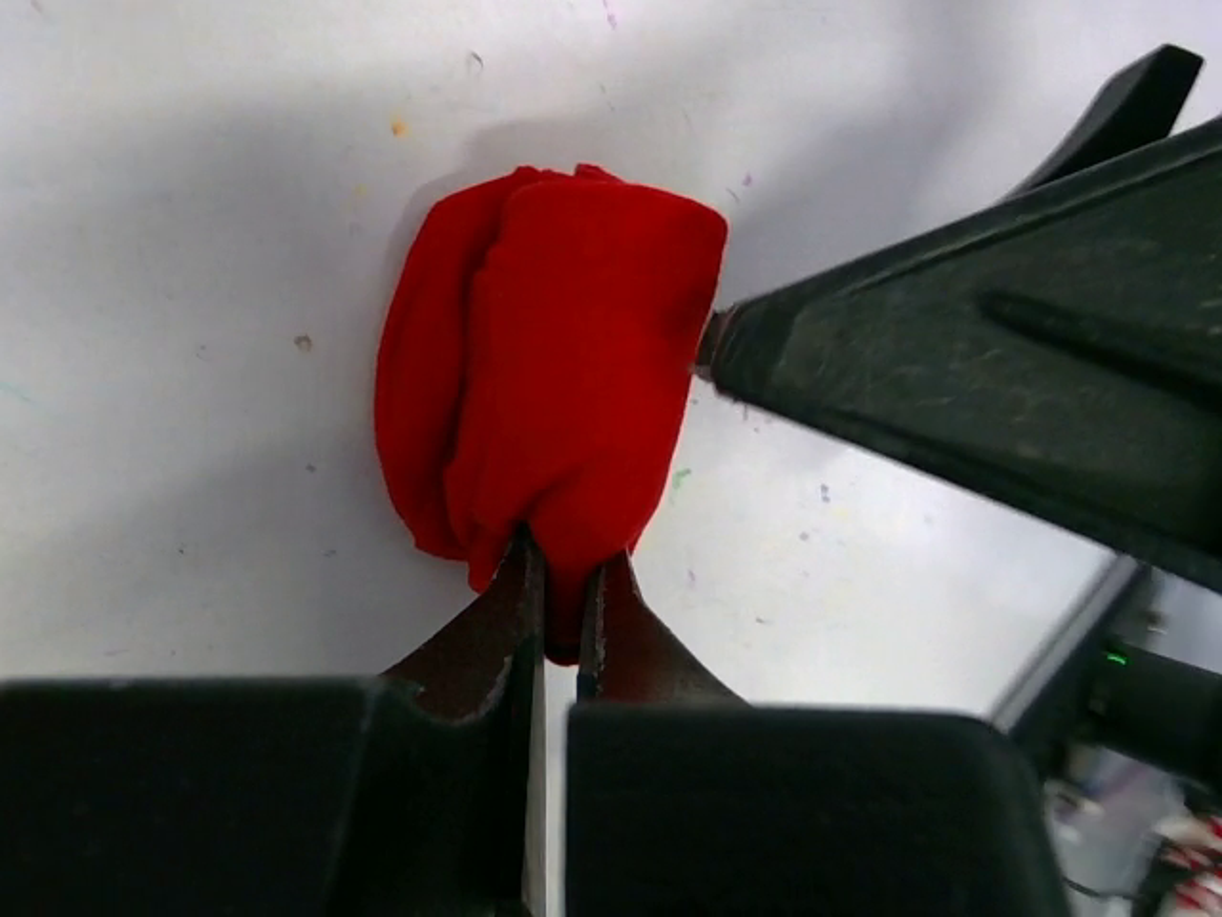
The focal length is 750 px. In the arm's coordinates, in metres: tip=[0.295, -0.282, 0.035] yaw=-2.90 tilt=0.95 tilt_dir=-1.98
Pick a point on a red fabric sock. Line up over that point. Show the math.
Red fabric sock: at (548, 306)
Where the gripper would land: (509, 526)
Offset right in the image ≈ -0.008 m (as if seen from straight overhead; perspective puts the point's pixel right of the landing spot)
Offset up in the image ≈ 0.047 m
Image right, in the arm's axes = (cos(yaw), sin(yaw)) = (cos(-2.90), sin(-2.90)) = (-0.971, -0.239)
Image up, in the arm's axes = (-sin(yaw), cos(yaw)) = (0.239, -0.971)
Move = offset right · image right + offset up · image up = -0.008 · (-0.971, -0.239) + 0.047 · (0.239, -0.971) = (0.019, -0.044) m
New position = tip + move = (0.295, -0.282) + (0.019, -0.044) = (0.314, -0.326) m
Length of the move = √(0.019² + (-0.044)²) = 0.048 m
Already lined up (within 0.02 m)? 0.048 ≥ 0.02, so no
